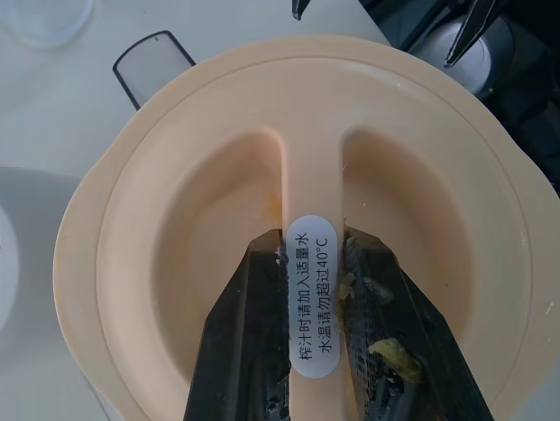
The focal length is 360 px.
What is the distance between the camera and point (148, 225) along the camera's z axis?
0.325ft

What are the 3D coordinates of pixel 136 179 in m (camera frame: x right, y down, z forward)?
(-0.041, -0.009, 0.101)

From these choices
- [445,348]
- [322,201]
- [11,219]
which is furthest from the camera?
[11,219]

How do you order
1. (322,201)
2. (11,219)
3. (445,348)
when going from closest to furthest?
(445,348) < (322,201) < (11,219)

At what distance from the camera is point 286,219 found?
9.5 centimetres

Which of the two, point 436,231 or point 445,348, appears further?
point 436,231

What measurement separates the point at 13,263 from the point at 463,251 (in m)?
0.176

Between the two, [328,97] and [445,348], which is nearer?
[445,348]

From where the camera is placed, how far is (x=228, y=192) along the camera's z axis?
0.380 feet

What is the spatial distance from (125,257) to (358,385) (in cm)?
6.9

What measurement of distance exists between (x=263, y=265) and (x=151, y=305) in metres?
0.040

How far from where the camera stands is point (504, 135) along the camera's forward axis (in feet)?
0.333

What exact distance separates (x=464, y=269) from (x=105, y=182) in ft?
0.346

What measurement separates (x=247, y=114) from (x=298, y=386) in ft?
0.244

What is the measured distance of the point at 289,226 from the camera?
9.3cm

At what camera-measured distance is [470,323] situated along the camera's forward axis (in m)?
0.097

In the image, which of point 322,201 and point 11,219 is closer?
point 322,201

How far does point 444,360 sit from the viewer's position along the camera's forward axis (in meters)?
0.059

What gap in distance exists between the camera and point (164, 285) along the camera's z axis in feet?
0.336

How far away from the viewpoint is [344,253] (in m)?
0.090

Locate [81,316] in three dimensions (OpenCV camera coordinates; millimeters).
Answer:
(-55, 30, 97)

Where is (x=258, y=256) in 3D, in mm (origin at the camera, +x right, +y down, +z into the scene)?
(-5, 11, 83)

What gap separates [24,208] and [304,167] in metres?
0.146
